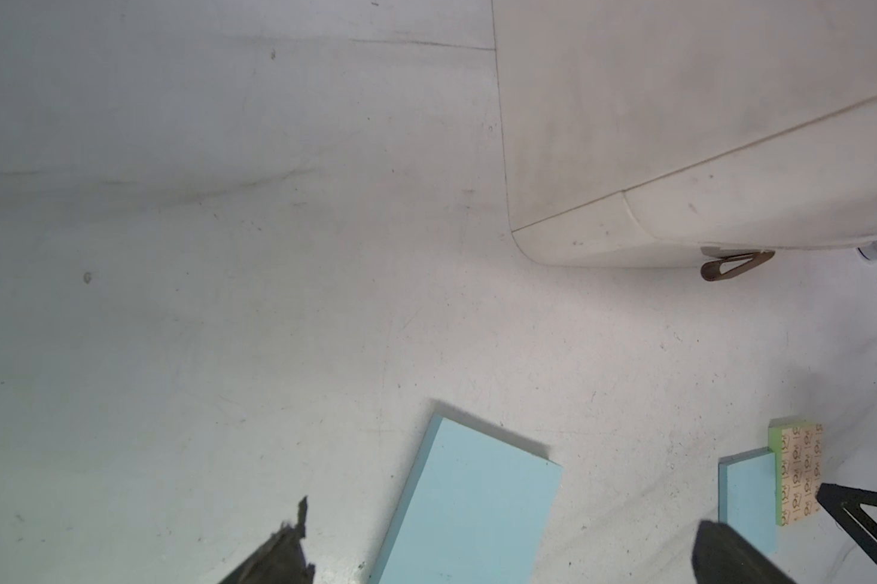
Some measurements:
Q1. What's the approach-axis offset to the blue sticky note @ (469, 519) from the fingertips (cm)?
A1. Approx. 6.6 centimetres

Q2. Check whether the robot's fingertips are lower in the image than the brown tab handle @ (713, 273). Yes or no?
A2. Yes

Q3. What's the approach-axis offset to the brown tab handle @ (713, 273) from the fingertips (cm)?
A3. Approx. 18.6 centimetres

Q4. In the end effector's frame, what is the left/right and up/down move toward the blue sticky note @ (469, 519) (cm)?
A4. 1.0 centimetres to the left, 7.9 centimetres down

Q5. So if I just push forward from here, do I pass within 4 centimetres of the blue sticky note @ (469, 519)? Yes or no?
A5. No

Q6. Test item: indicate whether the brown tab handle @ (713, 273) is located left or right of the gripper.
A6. Right

